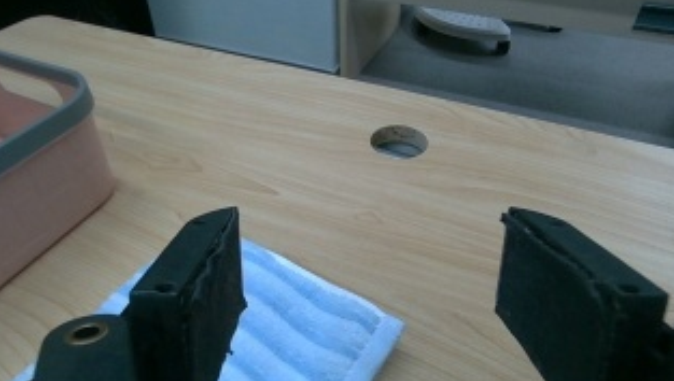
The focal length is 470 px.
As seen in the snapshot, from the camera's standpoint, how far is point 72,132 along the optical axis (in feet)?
0.98

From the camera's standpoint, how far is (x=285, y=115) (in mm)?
439

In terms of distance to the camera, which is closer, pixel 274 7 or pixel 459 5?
pixel 459 5

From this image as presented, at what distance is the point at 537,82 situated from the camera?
5.264 ft

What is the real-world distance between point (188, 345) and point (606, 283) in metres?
0.06

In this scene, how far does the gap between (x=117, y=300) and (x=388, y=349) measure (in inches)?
6.25

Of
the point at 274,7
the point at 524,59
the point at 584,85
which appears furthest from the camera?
the point at 524,59

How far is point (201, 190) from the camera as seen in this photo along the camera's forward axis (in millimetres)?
359

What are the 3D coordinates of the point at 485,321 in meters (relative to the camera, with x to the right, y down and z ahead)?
(0.086, 0.076, 0.268)

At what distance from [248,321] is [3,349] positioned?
144mm

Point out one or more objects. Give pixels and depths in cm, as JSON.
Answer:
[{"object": "folded light-blue striped towel", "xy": [296, 349], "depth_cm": 24.2}]

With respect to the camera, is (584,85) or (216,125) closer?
(216,125)

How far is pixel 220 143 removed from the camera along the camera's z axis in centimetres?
40.6

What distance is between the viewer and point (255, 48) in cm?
160.7

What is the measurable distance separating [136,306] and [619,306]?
6.9 cm

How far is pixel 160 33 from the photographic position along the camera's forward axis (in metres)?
1.70

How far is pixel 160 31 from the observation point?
5.563ft

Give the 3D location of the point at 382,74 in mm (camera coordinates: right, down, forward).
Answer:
(158, -408, 1670)
